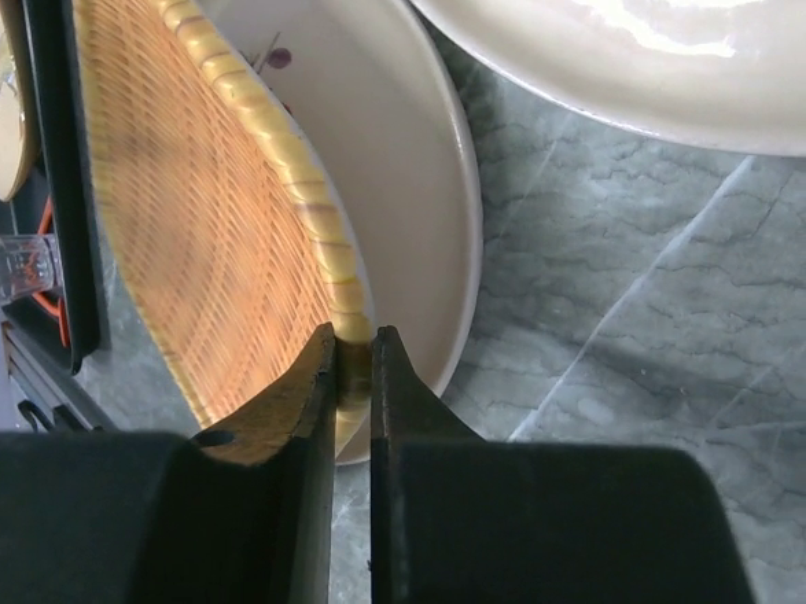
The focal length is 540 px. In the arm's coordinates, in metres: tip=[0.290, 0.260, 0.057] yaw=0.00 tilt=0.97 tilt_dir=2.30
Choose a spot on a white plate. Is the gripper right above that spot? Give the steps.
White plate: at (331, 37)
Going straight down, the gripper lands at: (448, 309)
Error right in the image: about -0.048 m
Error up in the image: about 0.090 m
Image right, in the arm's axes = (cos(yaw), sin(yaw)) = (cos(0.00), sin(0.00)) = (1.000, 0.000)
Image up, in the arm's axes = (-sin(yaw), cos(yaw)) = (0.000, 1.000)
Move = error right * image right + error up * image up = -0.048 * (1.000, 0.000) + 0.090 * (0.000, 1.000) = (-0.048, 0.090) m
Goal = tip + move = (0.290, 0.260) + (-0.048, 0.090) = (0.242, 0.350) m
Length of the move = sqrt((-0.048)^2 + 0.090^2) = 0.102 m
Lined up (within 0.02 m)? 0.102 >= 0.02, so no
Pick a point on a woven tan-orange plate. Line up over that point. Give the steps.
Woven tan-orange plate: at (231, 234)
Going straight down, the gripper lands at: (448, 309)
Error right in the image: about -0.091 m
Error up in the image: about 0.018 m
Image right, in the arm's axes = (cos(yaw), sin(yaw)) = (cos(0.00), sin(0.00)) = (1.000, 0.000)
Image up, in the arm's axes = (-sin(yaw), cos(yaw)) = (0.000, 1.000)
Move = error right * image right + error up * image up = -0.091 * (1.000, 0.000) + 0.018 * (0.000, 1.000) = (-0.091, 0.018) m
Goal = tip + move = (0.290, 0.260) + (-0.091, 0.018) = (0.199, 0.278) m
Length of the move = sqrt((-0.091)^2 + 0.018^2) = 0.093 m
Lined up before the move (within 0.02 m)? 0.093 >= 0.02, so no
